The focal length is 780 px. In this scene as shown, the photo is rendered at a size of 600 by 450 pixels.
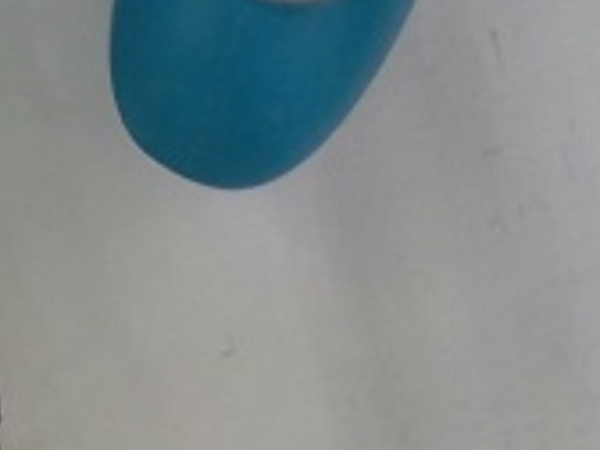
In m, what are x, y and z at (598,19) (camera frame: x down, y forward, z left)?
(-0.080, 0.308, -0.116)

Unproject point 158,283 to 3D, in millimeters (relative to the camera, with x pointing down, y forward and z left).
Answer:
(23, 305, 56)

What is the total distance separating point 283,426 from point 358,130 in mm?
123

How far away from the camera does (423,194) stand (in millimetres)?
310

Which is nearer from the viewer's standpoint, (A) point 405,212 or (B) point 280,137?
(B) point 280,137

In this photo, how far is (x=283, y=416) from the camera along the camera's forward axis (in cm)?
31.5

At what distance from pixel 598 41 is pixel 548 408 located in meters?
0.150

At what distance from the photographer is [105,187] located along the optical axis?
0.300 m

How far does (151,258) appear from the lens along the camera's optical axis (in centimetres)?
30.4

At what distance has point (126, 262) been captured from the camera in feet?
0.995

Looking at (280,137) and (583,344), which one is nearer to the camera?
(280,137)

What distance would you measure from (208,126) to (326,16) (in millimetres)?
30

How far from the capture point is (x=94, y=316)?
30.5cm

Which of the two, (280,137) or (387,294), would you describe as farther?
(387,294)

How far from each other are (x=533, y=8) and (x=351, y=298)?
0.437ft

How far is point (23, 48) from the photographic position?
292mm

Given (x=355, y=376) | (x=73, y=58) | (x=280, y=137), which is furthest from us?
(x=355, y=376)

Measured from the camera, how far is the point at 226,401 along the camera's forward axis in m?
0.313

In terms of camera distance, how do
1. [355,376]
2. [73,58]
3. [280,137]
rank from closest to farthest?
[280,137]
[73,58]
[355,376]

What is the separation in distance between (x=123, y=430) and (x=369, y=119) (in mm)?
159

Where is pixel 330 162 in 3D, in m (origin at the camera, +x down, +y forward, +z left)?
(-0.024, 0.306, -0.011)

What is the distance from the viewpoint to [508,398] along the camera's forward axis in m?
0.323

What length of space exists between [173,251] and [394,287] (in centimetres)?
8.9
